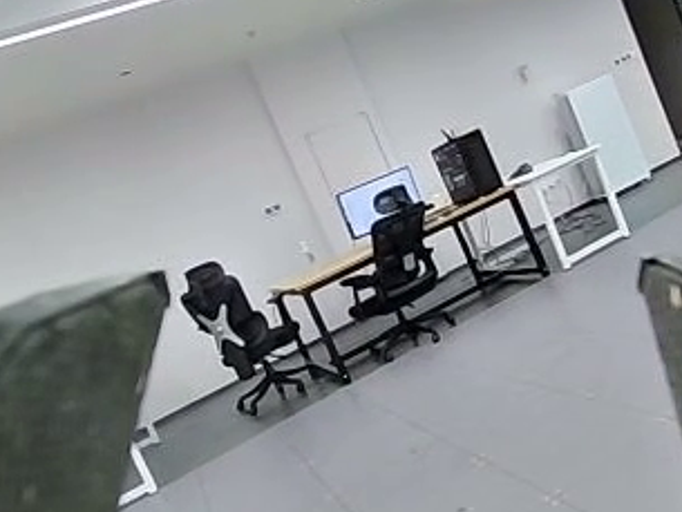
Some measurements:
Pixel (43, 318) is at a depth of 0.071 metres.
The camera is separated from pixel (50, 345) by 0.070 metres.
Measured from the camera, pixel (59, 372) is 0.072 metres away.
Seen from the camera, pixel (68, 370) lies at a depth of 0.073 metres.
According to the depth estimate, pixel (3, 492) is 0.063 metres from the camera.
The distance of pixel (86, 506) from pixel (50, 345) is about 0.020 metres.
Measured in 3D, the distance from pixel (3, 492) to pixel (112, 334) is 0.024 metres.
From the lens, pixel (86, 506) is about 0.076 metres away.
